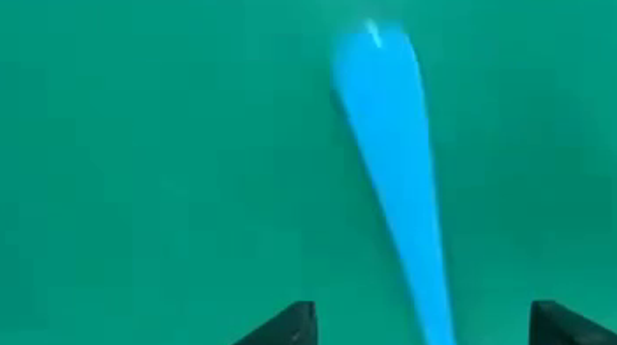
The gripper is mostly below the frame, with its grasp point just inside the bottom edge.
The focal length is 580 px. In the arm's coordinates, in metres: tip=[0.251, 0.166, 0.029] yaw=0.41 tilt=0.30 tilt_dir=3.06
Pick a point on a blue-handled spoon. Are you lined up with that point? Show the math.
Blue-handled spoon: at (404, 220)
Spot straight below the gripper: (461, 278)
Error right in the image ≈ -0.014 m
Error up in the image ≈ 0.014 m
Image right, in the arm's axes = (cos(yaw), sin(yaw)) = (cos(0.41), sin(0.41)) = (0.917, 0.399)
Image up, in the arm's axes = (-sin(yaw), cos(yaw)) = (-0.399, 0.917)
Move = error right × image right + error up × image up = -0.014 × (0.917, 0.399) + 0.014 × (-0.399, 0.917) = (-0.018, 0.007) m
New position = tip + move = (0.251, 0.166) + (-0.018, 0.007) = (0.233, 0.173) m
Distance to move = √((-0.018)² + 0.007²) = 0.019 m
Lined up (within 0.02 m)? 0.019 < 0.02, so yes
